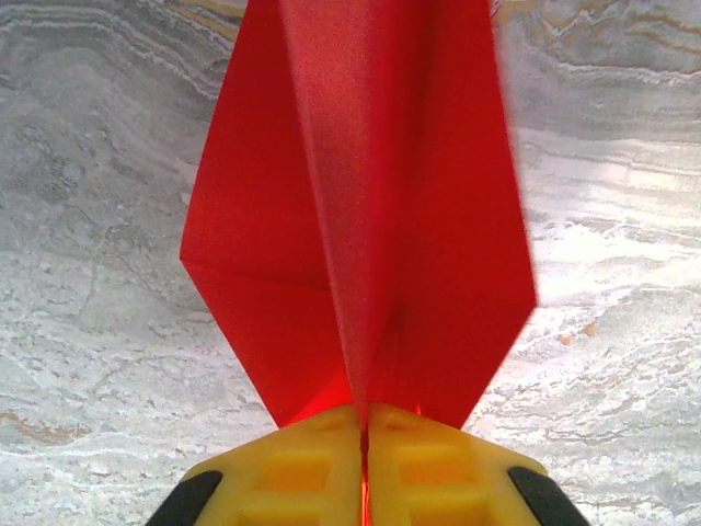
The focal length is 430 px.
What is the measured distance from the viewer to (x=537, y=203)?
0.11 m

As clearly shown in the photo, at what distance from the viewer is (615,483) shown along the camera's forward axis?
15.2 centimetres

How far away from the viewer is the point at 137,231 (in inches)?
3.94

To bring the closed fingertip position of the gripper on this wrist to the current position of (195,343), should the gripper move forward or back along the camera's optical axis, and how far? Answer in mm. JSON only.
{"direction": "forward", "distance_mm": 19}

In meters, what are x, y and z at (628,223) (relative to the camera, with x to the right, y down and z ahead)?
(0.073, -0.011, 0.114)

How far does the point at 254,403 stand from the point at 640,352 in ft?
0.39

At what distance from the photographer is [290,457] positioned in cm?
7.1

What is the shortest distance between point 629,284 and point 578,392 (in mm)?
38

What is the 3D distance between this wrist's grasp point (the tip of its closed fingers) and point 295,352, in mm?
28

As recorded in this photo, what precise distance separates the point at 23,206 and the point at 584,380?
0.16m

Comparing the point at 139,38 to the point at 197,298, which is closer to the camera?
the point at 139,38

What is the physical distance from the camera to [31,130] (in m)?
0.09

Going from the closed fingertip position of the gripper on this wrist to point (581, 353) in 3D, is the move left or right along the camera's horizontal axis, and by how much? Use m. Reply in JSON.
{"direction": "right", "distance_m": 0.066}

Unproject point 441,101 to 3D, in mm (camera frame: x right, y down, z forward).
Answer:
(18, -34, 91)

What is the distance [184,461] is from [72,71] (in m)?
0.10

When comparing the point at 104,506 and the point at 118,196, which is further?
the point at 104,506

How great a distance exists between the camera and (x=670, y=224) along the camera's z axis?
11.6 cm

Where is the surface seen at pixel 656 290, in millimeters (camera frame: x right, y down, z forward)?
(87, 8, 123)

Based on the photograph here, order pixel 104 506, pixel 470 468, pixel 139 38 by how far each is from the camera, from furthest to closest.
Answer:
pixel 104 506
pixel 139 38
pixel 470 468

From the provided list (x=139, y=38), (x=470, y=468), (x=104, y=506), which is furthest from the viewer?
(x=104, y=506)

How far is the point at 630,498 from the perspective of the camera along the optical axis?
0.510ft

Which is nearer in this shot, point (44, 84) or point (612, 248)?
point (44, 84)

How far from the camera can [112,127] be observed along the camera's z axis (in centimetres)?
9.1

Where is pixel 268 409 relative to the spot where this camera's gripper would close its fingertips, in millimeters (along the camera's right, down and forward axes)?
(-25, 4, 22)

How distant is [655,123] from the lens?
0.10m

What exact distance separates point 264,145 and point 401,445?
0.220 feet
